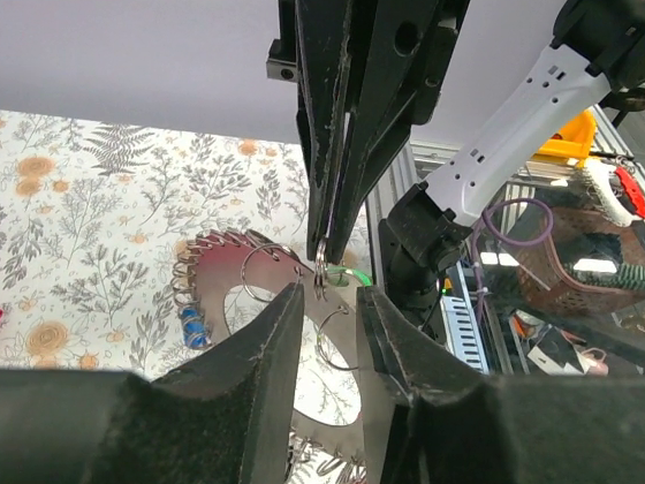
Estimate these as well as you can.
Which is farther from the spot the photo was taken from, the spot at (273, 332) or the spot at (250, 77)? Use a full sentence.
Comparing the spot at (273, 332) with the spot at (250, 77), the object at greater depth is the spot at (250, 77).

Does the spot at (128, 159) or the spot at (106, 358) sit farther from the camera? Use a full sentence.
Checking the spot at (128, 159) against the spot at (106, 358), the farther from the camera turns out to be the spot at (128, 159).

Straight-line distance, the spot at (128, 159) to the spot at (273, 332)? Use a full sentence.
The vector from the spot at (128, 159) to the spot at (273, 332) has a length of 65.7 centimeters.

